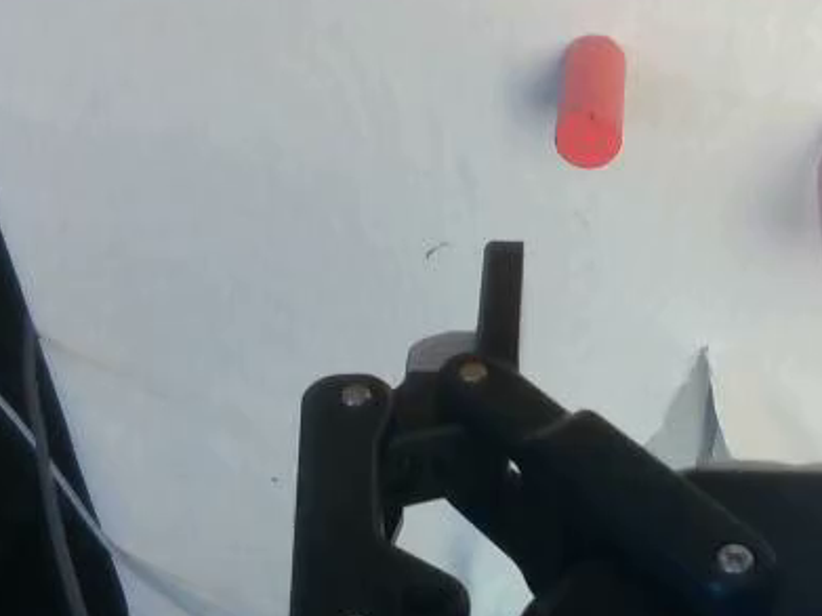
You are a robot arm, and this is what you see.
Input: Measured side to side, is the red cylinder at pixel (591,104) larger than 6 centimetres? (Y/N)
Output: N
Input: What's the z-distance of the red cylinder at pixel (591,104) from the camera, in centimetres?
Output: It's about 52.7 centimetres away.
